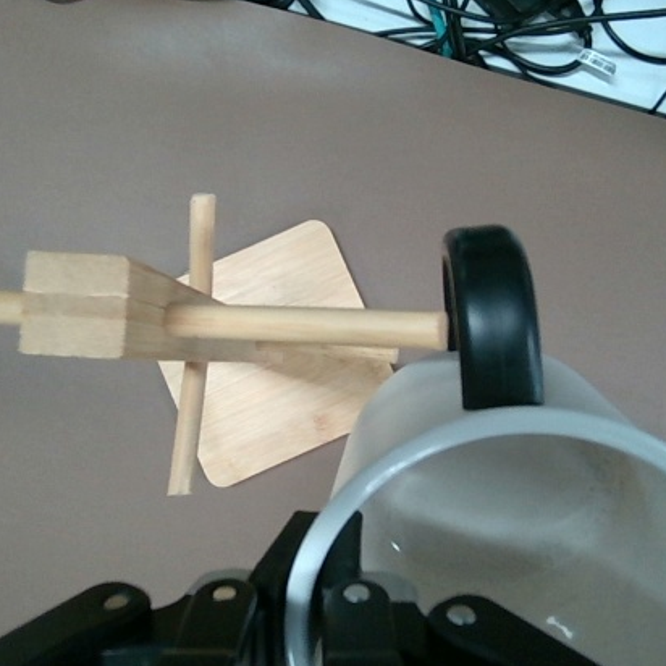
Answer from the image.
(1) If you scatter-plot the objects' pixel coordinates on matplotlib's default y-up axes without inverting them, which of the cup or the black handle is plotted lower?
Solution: the black handle
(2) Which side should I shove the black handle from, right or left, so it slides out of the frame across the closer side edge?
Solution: left
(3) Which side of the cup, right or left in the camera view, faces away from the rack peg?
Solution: right
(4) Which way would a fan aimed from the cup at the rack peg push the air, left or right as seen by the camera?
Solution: left
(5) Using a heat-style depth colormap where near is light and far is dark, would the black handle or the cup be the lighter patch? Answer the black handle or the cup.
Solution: the black handle
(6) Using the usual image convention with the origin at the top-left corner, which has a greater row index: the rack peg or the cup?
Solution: the cup
